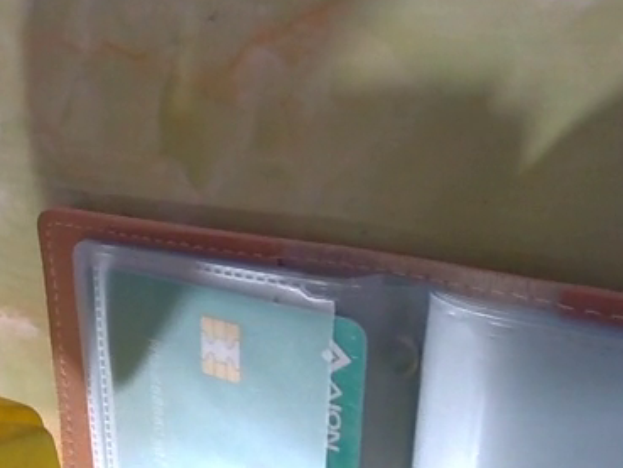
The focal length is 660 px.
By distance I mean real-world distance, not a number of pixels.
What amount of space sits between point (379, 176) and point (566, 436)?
46 millimetres

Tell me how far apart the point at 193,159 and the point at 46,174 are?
40 mm

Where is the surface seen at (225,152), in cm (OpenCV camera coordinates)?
(-1.5, -1.4, 11.6)

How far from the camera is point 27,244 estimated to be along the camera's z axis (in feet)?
0.48

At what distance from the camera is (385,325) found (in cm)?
10.2

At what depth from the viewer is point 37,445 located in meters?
0.12

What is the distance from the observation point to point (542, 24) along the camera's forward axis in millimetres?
91

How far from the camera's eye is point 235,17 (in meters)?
0.11

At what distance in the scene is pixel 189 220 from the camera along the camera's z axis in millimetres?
123

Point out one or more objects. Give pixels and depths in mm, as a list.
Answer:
- teal credit card (206, 401): 123 mm

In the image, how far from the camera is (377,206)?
10.5cm

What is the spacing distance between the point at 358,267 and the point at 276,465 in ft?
0.13

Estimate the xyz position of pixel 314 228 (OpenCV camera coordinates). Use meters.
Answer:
(0.000, -0.001, 0.111)

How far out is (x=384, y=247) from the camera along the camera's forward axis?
0.11 metres

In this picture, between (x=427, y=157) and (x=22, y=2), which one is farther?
(x=22, y=2)

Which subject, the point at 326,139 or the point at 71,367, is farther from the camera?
the point at 71,367

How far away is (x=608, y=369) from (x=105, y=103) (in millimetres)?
97

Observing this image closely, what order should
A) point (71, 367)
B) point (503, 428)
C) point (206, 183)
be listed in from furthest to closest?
point (71, 367)
point (206, 183)
point (503, 428)
